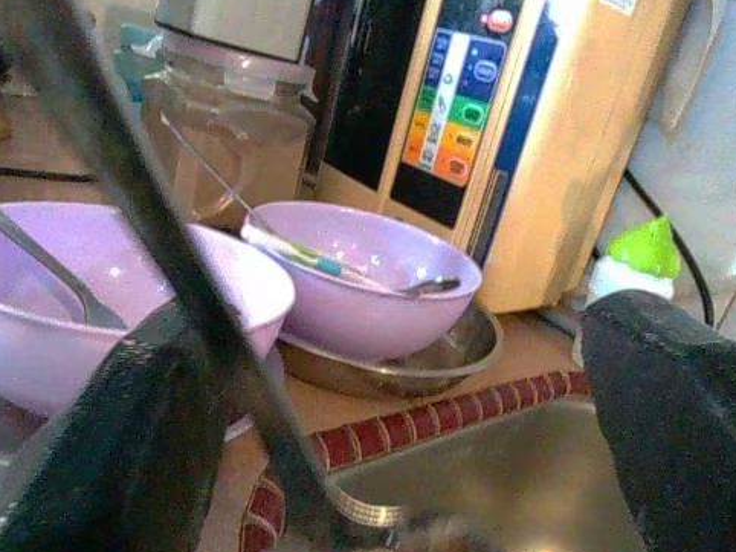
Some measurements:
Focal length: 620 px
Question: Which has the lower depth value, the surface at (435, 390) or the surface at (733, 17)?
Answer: surface at (435, 390)

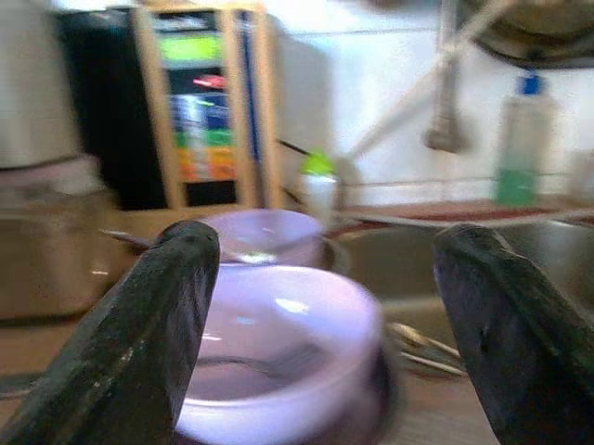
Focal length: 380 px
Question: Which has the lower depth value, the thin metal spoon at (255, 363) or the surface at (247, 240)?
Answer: thin metal spoon at (255, 363)

